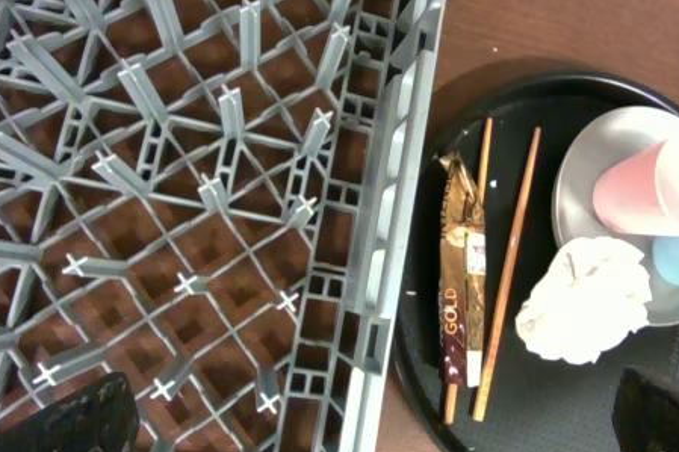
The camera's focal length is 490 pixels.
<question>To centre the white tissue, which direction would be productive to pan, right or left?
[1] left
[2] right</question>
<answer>2</answer>
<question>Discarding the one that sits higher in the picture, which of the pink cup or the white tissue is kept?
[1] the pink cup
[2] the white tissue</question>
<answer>2</answer>
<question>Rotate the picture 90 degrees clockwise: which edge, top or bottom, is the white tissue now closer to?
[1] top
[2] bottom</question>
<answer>2</answer>
